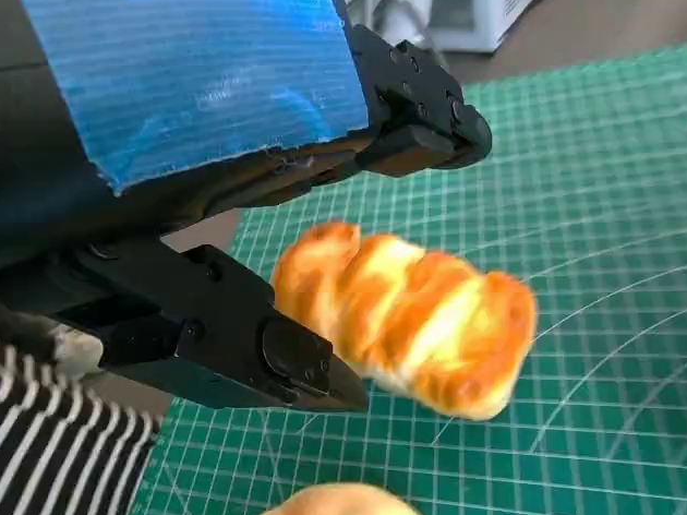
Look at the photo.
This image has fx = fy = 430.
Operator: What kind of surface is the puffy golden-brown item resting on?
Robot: It is resting on a green mat marked with a pale grid and curved lines.
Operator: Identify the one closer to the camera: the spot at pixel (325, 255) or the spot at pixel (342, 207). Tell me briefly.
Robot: The spot at pixel (325, 255).
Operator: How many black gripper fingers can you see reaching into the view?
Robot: Two
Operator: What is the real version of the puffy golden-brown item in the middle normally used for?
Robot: Eating, as food
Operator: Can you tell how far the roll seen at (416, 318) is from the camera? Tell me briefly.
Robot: Somewhere near 159 millimeters.
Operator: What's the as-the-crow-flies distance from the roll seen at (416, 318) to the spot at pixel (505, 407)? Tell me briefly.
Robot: About 55 millimeters apart.
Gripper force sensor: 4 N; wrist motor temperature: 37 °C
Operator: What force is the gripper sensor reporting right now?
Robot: The gripper force sensor is reporting 4 N.
